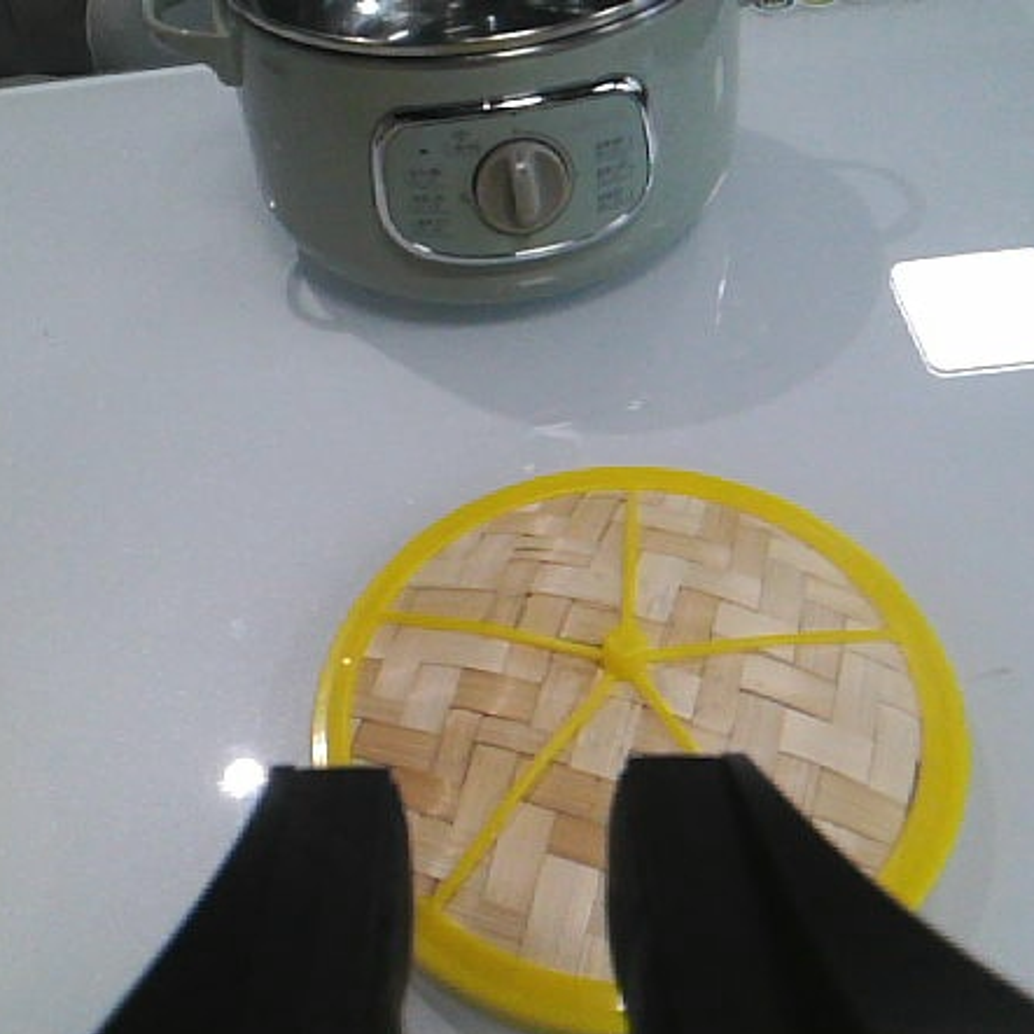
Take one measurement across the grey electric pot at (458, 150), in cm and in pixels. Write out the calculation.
Actual size ≈ 22.3 cm
Edges: (255, 151), (729, 151)
Size in the image = 729 - 255 = 474 px
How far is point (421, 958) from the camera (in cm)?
34.9
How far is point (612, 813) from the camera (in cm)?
11.3
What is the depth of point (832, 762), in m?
0.367
